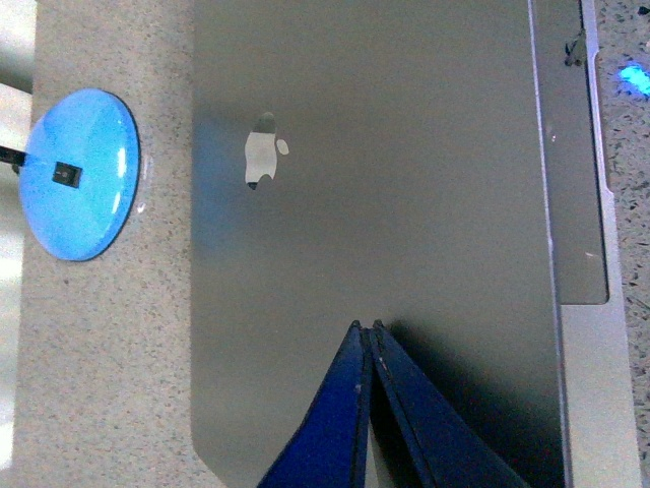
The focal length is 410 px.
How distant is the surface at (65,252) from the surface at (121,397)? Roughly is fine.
Roughly 121 millimetres.

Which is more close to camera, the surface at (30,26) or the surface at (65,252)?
The surface at (65,252) is nearer the lens.

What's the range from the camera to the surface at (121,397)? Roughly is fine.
Roughly 286 millimetres from the viewpoint.

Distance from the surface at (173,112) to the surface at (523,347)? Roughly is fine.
I'd say 275 millimetres.

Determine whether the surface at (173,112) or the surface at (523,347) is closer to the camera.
The surface at (523,347) is closer.

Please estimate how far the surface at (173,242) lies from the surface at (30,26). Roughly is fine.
Best guess: 308 millimetres.

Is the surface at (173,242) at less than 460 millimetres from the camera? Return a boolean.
true

